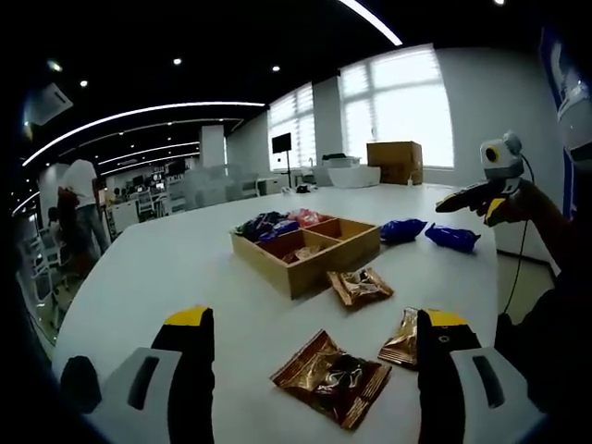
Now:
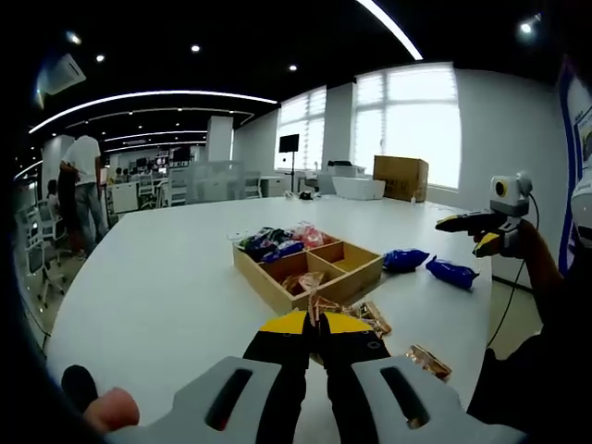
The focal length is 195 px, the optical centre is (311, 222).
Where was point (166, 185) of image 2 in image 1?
[164, 199]
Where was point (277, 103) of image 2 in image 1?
[265, 105]
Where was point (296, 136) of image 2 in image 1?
[288, 135]
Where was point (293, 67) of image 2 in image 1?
[276, 68]
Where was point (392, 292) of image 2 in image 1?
[393, 260]
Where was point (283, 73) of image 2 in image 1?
[267, 75]
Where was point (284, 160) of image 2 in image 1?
[279, 160]
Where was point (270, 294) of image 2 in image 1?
[266, 268]
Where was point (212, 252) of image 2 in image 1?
[212, 245]
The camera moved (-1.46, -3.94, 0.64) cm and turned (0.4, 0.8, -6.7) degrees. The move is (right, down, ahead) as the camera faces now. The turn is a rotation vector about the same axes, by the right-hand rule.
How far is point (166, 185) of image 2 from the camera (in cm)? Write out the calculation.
In image 1: (164, 199)
Lens distortion: too large to triangulate
Depth ≈ 240.1 cm
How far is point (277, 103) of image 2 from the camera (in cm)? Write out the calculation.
In image 1: (265, 105)
Lens distortion: too large to triangulate
Depth ≈ 420.1 cm
